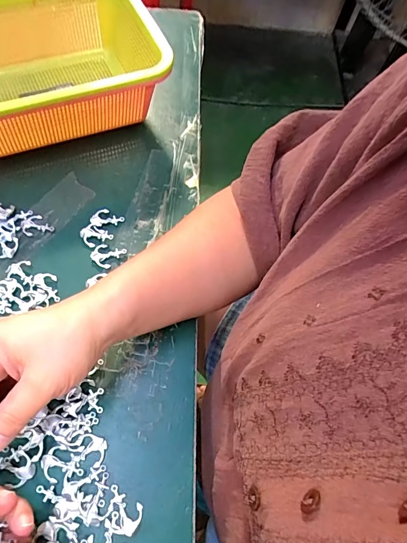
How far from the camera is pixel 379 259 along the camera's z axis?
0.19m

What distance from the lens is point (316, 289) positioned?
205 millimetres

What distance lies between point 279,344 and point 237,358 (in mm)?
40

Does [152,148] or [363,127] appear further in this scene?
[152,148]

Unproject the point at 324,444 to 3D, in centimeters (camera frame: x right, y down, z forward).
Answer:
(6.1, 8.9, 17.9)

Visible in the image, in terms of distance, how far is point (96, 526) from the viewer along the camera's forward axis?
22.2 cm

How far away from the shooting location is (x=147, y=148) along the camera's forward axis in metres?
0.44

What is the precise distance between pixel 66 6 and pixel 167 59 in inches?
6.66

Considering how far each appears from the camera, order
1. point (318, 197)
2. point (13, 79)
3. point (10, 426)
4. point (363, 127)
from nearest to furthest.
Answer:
point (10, 426)
point (363, 127)
point (318, 197)
point (13, 79)

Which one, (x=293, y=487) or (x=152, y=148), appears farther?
(x=152, y=148)

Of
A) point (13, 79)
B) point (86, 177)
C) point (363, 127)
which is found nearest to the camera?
point (363, 127)

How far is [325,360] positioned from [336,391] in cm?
1.6

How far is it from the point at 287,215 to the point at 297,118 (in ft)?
0.33

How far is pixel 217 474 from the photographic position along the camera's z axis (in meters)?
0.26

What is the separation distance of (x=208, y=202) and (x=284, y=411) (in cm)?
19.6

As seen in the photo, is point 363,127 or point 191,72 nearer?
point 363,127

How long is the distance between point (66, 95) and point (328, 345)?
0.33m

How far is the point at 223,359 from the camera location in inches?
10.66

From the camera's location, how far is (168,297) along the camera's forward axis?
0.878 ft

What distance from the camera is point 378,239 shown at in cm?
18.8

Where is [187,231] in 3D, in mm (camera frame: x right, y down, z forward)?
(-15, -31, 301)

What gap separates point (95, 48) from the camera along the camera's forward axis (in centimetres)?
49.0

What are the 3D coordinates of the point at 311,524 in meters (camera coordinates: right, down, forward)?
(0.050, 0.118, 0.157)
